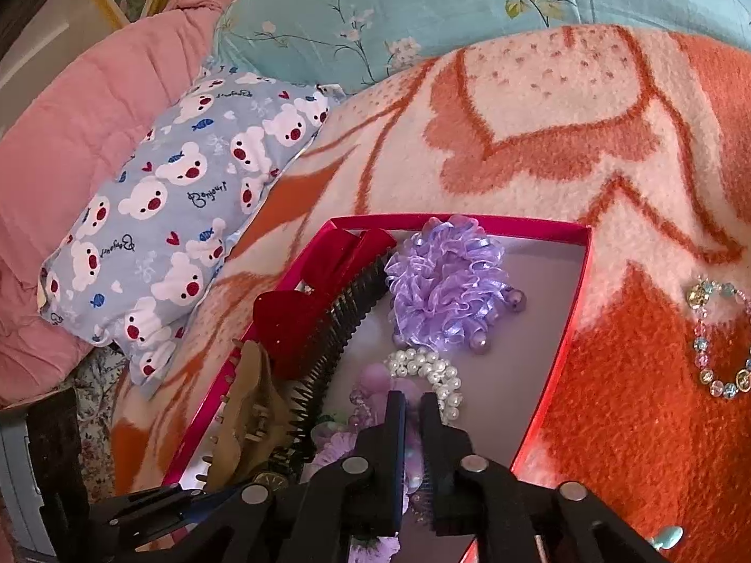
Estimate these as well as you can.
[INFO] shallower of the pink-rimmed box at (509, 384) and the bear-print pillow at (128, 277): pink-rimmed box
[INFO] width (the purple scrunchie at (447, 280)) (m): 0.06
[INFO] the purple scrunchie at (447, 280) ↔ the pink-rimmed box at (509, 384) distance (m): 0.06
